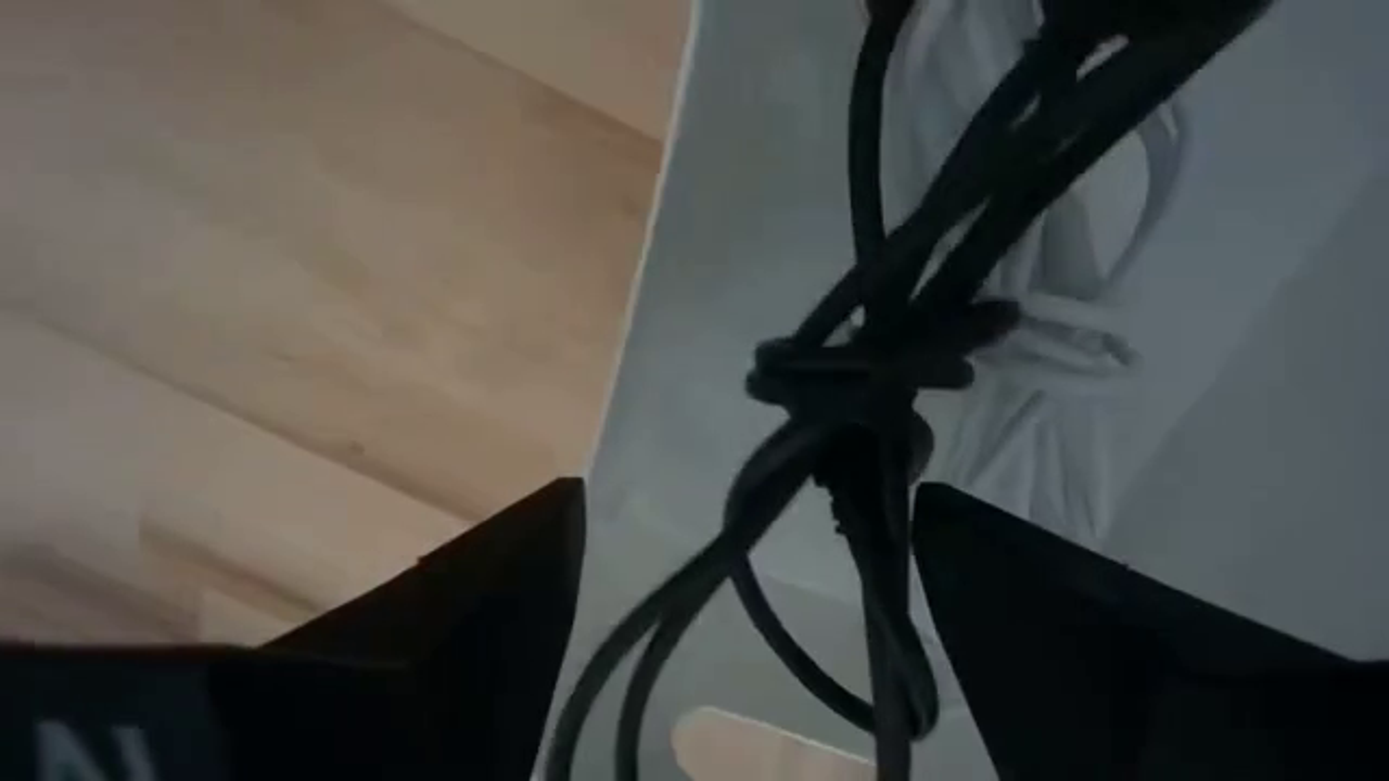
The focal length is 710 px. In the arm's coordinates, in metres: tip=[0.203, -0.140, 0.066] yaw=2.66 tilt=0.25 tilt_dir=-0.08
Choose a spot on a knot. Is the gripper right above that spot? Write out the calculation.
Knot: pixel (851, 387)
Going straight down, the gripper lands at: (811, 344)
Gap right in the picture ≈ 0.011 m
Gap up in the picture ≈ 0.015 m, ignoring height (the point only appears below the landing spot because of the viewpoint)
Picture right, in the arm's axes = (cos(yaw), sin(yaw)) = (cos(2.66), sin(2.66)) = (-0.886, 0.463)
Picture up, in the arm's axes = (-sin(yaw), cos(yaw)) = (-0.463, -0.886)
Move = gap right × picture right + gap up × picture up = 0.011 × (-0.886, 0.463) + 0.015 × (-0.463, -0.886) = (-0.017, -0.008) m
Goal = tip + move = (0.203, -0.140) + (-0.017, -0.008) = (0.186, -0.148) m
Length of the move = √((-0.017)² + (-0.008)²) = 0.019 m
Lined up (within 0.02 m)? 0.019 < 0.02, so yes
